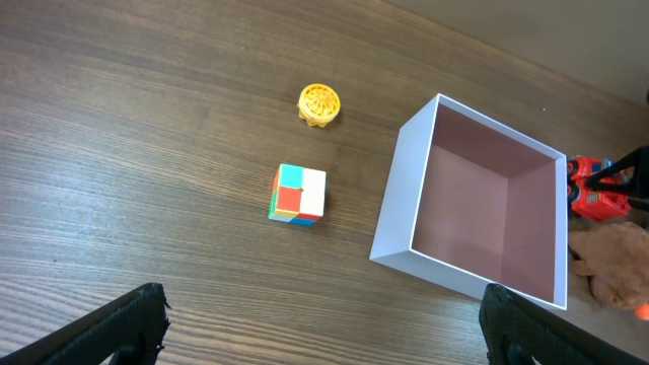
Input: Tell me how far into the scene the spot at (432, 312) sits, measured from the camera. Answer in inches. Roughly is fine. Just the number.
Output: 15
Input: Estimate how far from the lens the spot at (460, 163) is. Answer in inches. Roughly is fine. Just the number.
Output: 19
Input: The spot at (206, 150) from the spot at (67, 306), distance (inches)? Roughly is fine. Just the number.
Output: 8
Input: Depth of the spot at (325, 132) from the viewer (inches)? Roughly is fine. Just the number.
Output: 17
